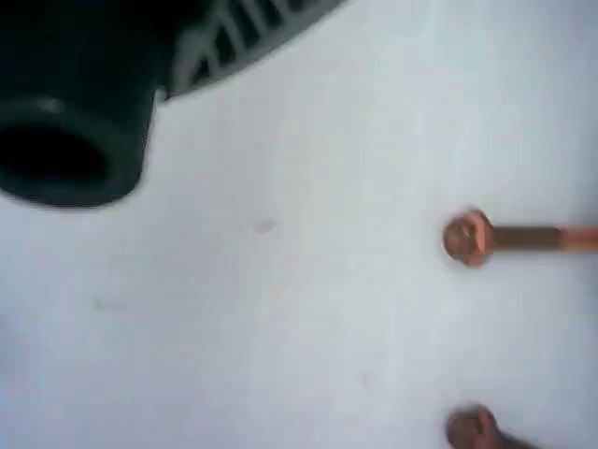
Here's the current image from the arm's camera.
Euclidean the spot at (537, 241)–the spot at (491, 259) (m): 0.028
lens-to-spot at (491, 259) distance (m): 0.266
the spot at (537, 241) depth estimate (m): 0.257
